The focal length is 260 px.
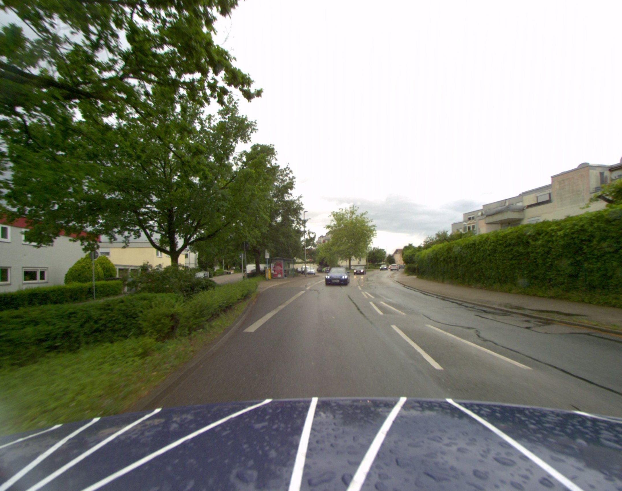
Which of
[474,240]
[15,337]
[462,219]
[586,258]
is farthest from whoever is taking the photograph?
[462,219]

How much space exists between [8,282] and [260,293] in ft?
53.1

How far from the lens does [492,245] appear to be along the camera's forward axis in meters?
13.4

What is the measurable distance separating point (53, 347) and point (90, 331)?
46 cm

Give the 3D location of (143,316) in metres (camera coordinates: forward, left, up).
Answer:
(4.52, 2.90, -1.25)

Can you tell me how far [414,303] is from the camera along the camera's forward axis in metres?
11.0

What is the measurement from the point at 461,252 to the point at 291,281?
15600 mm

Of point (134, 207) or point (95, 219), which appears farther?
point (95, 219)

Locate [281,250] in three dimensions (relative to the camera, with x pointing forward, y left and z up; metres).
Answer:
(35.10, 3.93, -0.79)

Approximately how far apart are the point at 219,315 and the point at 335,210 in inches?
2764

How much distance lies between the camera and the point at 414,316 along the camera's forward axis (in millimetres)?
8395

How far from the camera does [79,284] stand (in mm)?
19574

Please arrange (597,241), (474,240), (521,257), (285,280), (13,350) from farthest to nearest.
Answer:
(285,280) → (474,240) → (521,257) → (597,241) → (13,350)

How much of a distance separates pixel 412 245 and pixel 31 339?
5120 centimetres

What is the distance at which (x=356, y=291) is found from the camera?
1631 centimetres

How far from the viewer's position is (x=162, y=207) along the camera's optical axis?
1177cm

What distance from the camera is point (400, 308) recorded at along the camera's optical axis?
993cm

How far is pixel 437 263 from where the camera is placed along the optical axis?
22396 mm

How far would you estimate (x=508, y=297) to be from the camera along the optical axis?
11548 millimetres

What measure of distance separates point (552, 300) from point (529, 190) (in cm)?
2424

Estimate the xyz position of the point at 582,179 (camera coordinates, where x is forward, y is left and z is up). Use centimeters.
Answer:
(2159, -2238, 535)

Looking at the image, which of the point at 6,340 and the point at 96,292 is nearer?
the point at 6,340

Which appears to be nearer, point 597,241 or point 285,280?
point 597,241
